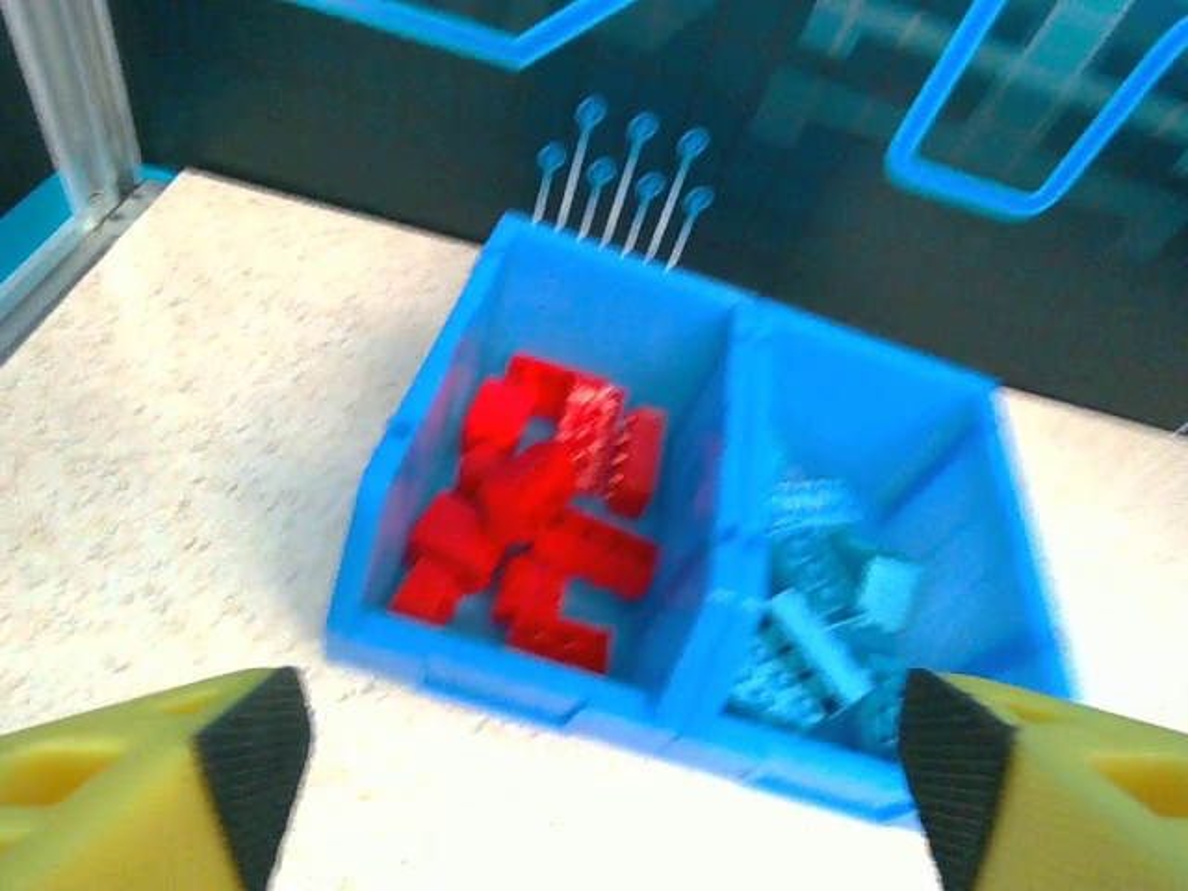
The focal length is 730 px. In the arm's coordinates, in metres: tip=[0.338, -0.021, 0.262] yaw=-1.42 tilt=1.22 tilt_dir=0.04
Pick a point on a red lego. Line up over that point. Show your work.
Red lego: pixel (637, 450)
Spot straight below the gripper: below the image
Offset right in the image: about 0.082 m
Offset up in the image: about 0.243 m
Image right, in the arm's axes = (cos(yaw), sin(yaw)) = (cos(-1.42), sin(-1.42)) = (0.150, -0.989)
Image up, in the arm's axes = (-sin(yaw), cos(yaw)) = (0.989, 0.150)
Move = offset right * image right + offset up * image up = 0.082 * (0.150, -0.989) + 0.243 * (0.989, 0.150) = (0.253, -0.045) m
Goal = tip + move = (0.338, -0.021) + (0.253, -0.045) = (0.591, -0.066) m
Length of the move = sqrt(0.253^2 + (-0.045)^2) = 0.257 m
Lined up already (within 0.02 m)? 0.257 >= 0.02, so no
